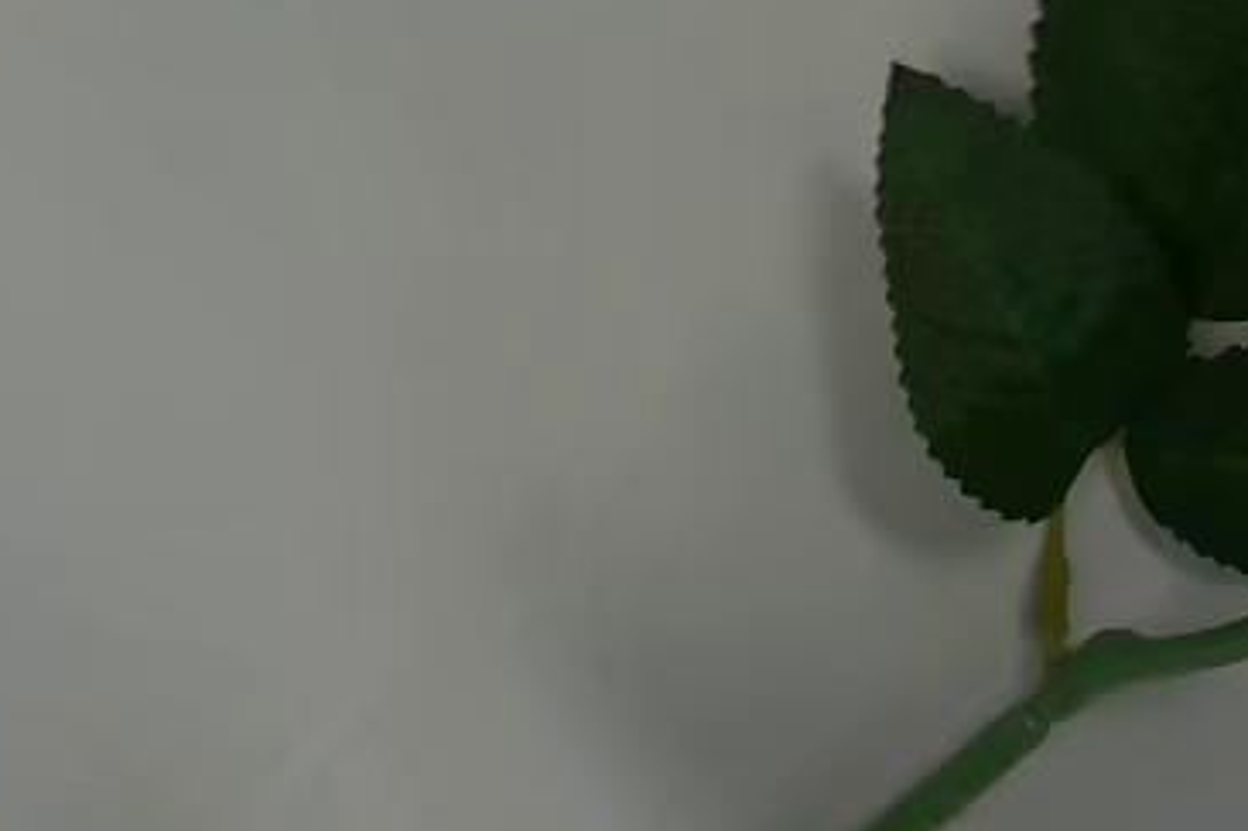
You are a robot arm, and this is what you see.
object width the big leaf at (1024, 312) ... 4 cm.
the big leaf at (1024, 312) distance to camera ... 15 cm.
